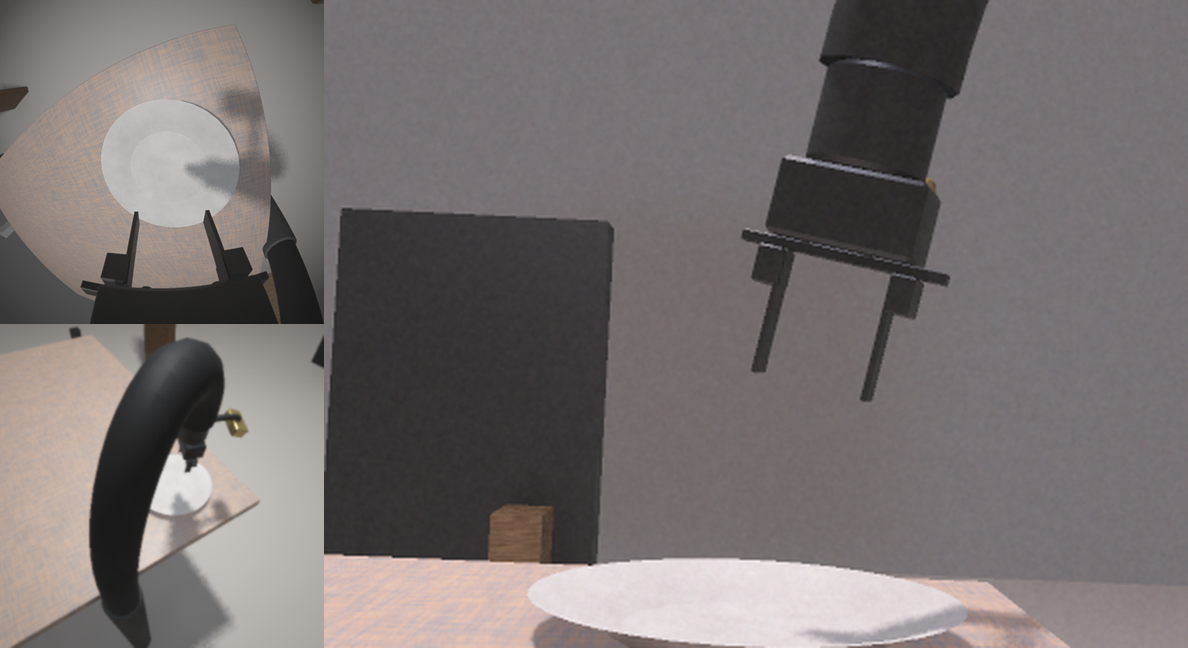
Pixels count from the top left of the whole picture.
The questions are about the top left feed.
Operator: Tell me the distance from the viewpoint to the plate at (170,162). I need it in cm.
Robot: In camera coordinates, the plate at (170,162) has a depth of 25.0 cm.
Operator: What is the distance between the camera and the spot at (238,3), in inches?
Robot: From where the picture was taken, the spot at (238,3) is about 21.4 in away.
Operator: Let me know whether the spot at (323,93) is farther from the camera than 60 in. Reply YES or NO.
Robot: NO
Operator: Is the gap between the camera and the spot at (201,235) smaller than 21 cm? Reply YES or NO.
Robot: NO
